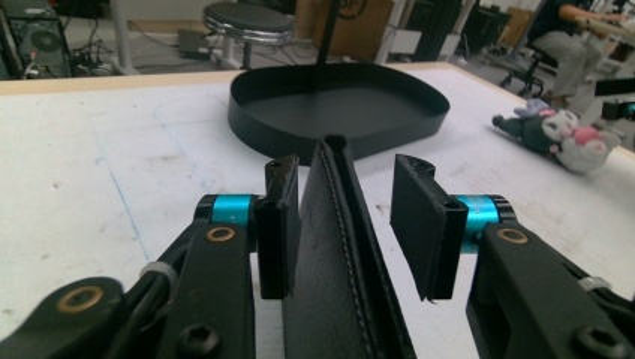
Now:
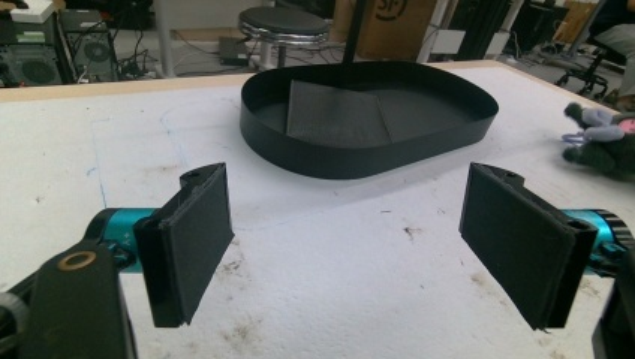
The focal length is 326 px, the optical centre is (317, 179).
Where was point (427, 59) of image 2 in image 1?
[386, 57]
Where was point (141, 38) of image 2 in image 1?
[96, 28]
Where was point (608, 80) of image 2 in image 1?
[544, 81]
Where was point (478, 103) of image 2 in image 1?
[433, 102]
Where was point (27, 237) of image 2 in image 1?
[54, 217]
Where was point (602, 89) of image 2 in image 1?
[539, 89]
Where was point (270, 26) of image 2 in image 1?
[235, 21]
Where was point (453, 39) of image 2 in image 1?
[410, 40]
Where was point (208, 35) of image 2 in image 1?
[166, 27]
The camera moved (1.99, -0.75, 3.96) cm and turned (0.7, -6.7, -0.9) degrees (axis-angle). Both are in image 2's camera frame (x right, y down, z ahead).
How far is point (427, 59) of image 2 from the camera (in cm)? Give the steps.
In image 1: (386, 57)
Lens distortion: small
Without the rotation = (386, 57) rotated by (-0.7, 6.7, 0.9) degrees = (429, 59)
Disparity in x = 429 - 427 = 2 px, too small to triangulate
Depth ≈ 213.7 cm
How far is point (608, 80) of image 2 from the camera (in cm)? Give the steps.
In image 1: (544, 81)
Lens distortion: small
Without the rotation = (544, 81) rotated by (-0.7, 6.7, 0.9) degrees = (607, 80)
Disparity in x = 607 - 608 = -1 px, too small to triangulate
Depth ≈ 275.4 cm
